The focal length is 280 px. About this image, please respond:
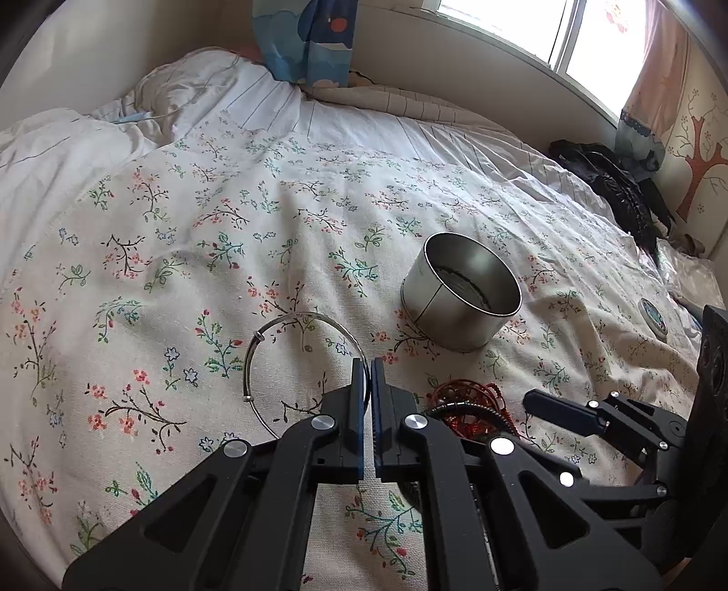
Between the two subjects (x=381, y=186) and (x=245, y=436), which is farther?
(x=381, y=186)

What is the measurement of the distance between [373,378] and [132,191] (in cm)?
30.3

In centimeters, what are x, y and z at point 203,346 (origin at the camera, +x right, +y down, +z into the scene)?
(-10.7, 3.4, 16.6)

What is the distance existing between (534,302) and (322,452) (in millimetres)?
302

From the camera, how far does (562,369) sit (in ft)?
0.726

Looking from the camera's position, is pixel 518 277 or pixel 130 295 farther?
pixel 518 277

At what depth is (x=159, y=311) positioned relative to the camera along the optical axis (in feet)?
0.506

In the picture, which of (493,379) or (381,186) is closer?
(493,379)

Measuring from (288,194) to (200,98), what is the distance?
36.5 centimetres

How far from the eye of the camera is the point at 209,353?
16.7cm

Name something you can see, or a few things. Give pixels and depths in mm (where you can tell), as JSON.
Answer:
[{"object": "small round lid", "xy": [653, 315]}, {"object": "floral spread", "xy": [181, 254], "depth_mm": 196}, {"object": "thin silver bangle", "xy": [291, 363]}, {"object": "blue patterned pillow", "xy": [305, 41]}]

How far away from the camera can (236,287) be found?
0.205m

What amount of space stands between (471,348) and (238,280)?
199mm

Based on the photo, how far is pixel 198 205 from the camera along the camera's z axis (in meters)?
0.270

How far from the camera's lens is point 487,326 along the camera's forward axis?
0.200 metres

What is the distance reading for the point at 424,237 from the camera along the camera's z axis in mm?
312

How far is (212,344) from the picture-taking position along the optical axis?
0.173 metres

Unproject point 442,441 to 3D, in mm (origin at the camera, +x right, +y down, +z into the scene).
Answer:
(23, 41, 69)
